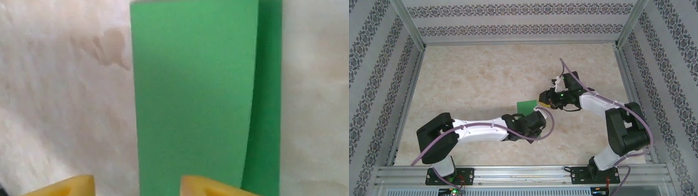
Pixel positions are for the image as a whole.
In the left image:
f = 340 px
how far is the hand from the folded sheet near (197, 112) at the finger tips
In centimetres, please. 9.1 centimetres.
